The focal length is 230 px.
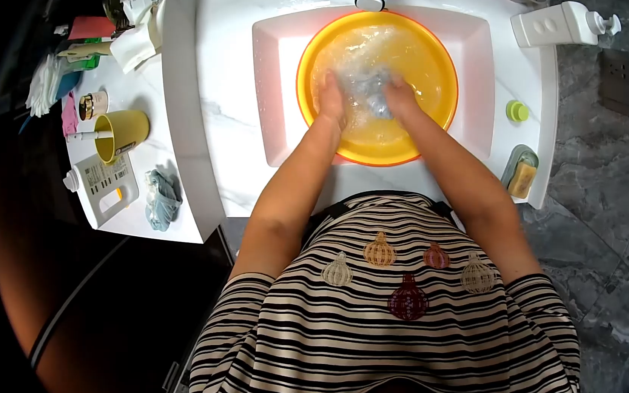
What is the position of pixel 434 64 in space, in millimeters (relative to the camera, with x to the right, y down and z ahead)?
(244, -279, 382)

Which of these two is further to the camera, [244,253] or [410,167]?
[410,167]

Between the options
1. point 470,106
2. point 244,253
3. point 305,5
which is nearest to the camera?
point 244,253

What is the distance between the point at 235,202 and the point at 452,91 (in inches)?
21.67

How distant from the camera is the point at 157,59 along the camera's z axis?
0.31m

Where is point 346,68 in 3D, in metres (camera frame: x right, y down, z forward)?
(0.062, -0.268, 0.432)

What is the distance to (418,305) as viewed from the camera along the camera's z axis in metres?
0.18

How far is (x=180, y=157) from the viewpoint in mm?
404

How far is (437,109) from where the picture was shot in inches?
16.42

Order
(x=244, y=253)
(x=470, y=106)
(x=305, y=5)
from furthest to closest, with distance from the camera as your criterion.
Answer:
1. (x=470, y=106)
2. (x=305, y=5)
3. (x=244, y=253)

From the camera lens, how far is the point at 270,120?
492 mm

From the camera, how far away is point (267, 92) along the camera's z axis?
1.559 feet

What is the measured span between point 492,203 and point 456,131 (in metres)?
0.34

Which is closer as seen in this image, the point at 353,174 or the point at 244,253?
the point at 244,253

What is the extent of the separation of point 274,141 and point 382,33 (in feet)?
1.11

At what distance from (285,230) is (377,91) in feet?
1.08

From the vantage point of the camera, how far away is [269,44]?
0.44 meters

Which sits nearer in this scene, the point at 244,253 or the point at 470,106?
the point at 244,253

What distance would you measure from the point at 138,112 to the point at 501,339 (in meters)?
0.63

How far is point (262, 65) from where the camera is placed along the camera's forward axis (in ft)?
1.43

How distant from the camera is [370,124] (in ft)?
1.68

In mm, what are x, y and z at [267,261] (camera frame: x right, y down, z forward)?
(-57, 77, 267)

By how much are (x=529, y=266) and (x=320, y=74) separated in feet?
1.60
